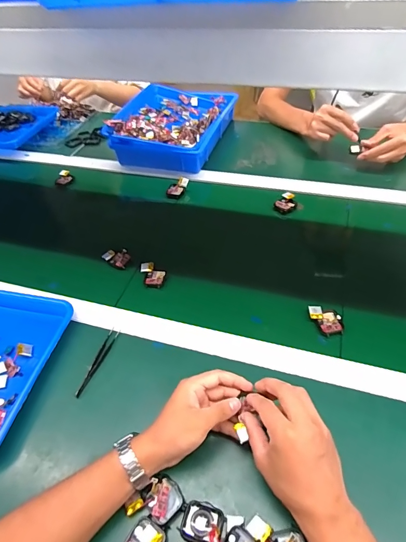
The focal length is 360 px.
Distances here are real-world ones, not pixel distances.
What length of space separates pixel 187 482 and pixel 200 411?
93 mm

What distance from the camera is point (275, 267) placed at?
130.4 centimetres

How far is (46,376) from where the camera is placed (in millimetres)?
515

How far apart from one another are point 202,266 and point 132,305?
762 mm

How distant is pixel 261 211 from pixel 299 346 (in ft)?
1.100

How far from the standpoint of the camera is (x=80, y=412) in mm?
491

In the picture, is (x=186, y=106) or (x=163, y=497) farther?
(x=186, y=106)

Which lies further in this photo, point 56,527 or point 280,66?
point 56,527

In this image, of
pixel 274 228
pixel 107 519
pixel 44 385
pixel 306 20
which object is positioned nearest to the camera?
pixel 306 20

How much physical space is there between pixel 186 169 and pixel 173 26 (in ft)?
1.892

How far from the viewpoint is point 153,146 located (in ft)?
2.751

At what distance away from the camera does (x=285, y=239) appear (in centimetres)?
124.1

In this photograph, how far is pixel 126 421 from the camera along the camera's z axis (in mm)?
495

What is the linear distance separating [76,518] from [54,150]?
2.866 feet

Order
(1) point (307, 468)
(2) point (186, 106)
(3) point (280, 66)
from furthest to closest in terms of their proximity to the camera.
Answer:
(2) point (186, 106)
(1) point (307, 468)
(3) point (280, 66)

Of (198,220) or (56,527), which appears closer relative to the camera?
(56,527)

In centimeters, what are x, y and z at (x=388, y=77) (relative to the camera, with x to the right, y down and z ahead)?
(13.1, -13.7, 25.2)

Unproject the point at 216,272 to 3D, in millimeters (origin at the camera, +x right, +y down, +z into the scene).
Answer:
(52, 5, 1360)

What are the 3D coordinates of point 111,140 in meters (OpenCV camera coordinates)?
(-0.215, -0.307, 0.843)

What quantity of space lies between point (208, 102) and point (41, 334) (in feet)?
2.535

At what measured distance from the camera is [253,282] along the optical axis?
4.417 feet

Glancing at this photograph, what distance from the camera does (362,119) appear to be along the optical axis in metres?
1.015

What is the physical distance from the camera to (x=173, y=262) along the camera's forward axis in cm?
134.8
